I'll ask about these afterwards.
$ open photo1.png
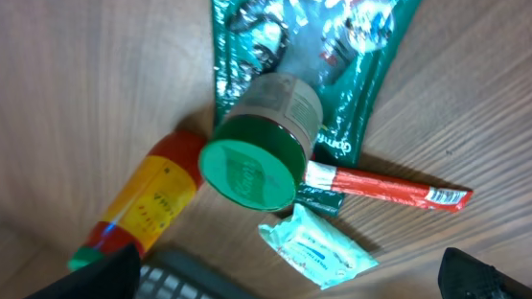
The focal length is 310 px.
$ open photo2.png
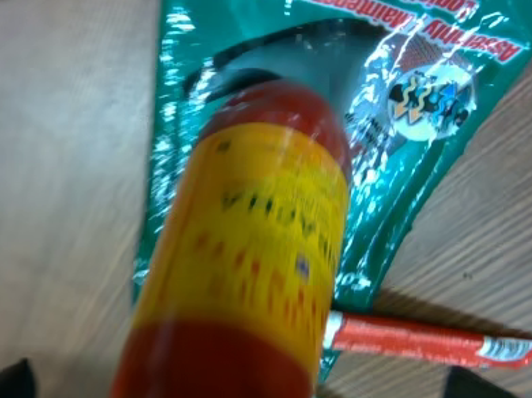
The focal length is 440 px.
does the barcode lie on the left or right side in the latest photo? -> right
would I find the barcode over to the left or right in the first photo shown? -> right
